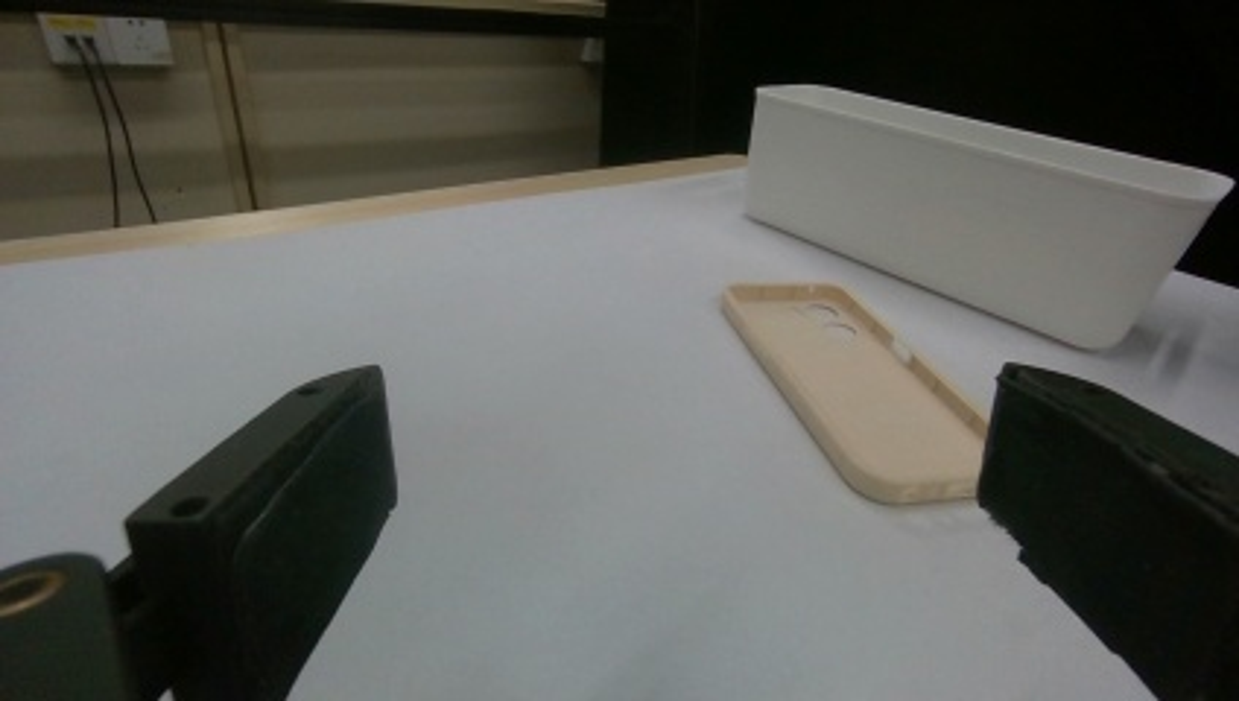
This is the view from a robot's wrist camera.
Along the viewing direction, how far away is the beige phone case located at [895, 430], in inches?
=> 10.9
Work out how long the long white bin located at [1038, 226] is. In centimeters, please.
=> 25.4
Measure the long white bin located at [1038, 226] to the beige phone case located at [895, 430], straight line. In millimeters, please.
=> 170
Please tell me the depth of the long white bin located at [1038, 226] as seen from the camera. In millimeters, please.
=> 349
